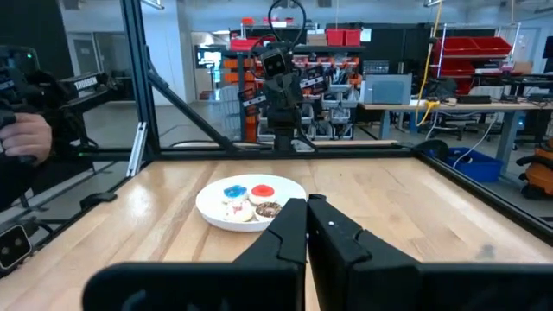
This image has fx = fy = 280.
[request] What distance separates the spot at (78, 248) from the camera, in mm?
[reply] 408
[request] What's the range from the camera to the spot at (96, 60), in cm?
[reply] 460.3
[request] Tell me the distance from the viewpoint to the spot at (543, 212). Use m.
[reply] 2.102
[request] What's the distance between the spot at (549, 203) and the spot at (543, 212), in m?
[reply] 0.224
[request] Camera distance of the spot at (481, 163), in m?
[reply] 2.602
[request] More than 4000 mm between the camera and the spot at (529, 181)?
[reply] no
